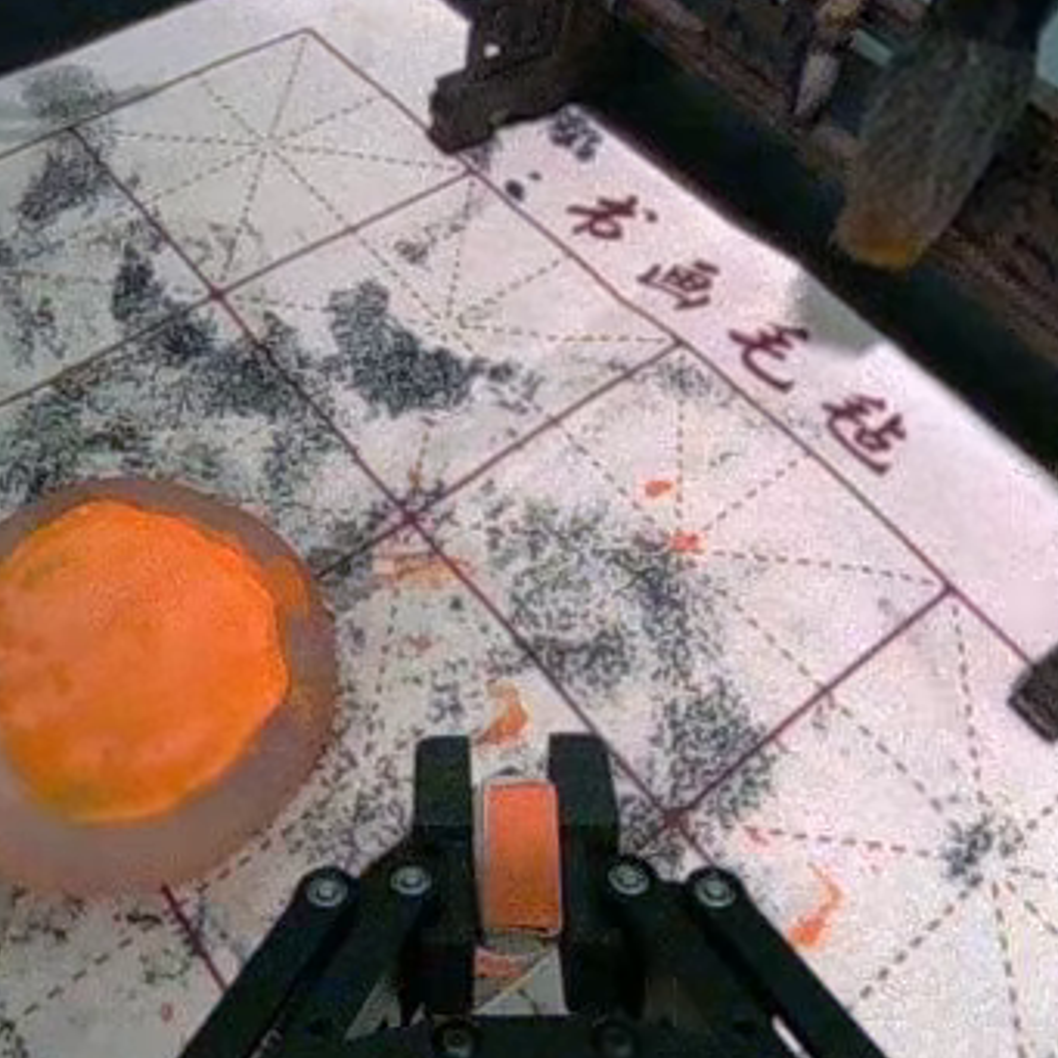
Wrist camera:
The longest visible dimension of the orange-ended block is 0.7 in.
